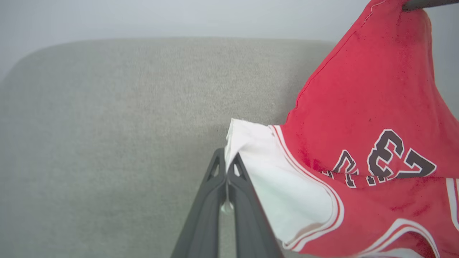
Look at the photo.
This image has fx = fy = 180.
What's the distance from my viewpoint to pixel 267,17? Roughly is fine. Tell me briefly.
From where the picture was taken, pixel 267,17 is about 50 centimetres away.
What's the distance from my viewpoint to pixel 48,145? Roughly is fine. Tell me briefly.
From where the picture was taken, pixel 48,145 is about 22 centimetres away.
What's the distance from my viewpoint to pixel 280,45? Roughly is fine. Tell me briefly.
From where the picture was taken, pixel 280,45 is about 37 centimetres away.
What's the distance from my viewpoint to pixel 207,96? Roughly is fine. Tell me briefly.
From where the picture was taken, pixel 207,96 is about 28 centimetres away.
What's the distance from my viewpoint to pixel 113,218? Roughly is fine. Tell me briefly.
From where the picture was taken, pixel 113,218 is about 19 centimetres away.
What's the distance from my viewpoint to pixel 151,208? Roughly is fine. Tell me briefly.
From where the picture was taken, pixel 151,208 is about 20 centimetres away.
